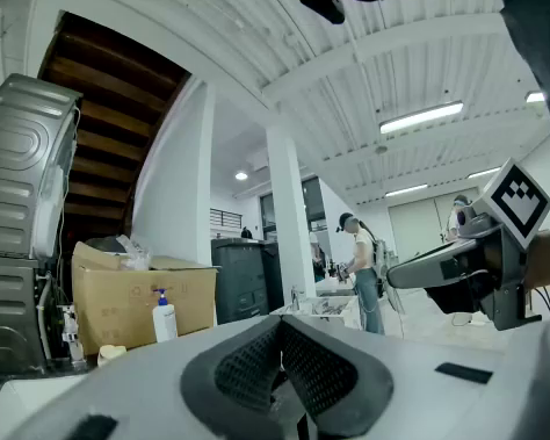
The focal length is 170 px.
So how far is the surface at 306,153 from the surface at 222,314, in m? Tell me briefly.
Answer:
approx 2.54 metres
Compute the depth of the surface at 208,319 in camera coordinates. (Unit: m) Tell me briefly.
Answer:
Depth: 0.69 metres.
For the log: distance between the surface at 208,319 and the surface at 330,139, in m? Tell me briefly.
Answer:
roughly 2.91 metres
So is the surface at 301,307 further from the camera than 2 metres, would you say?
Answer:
no
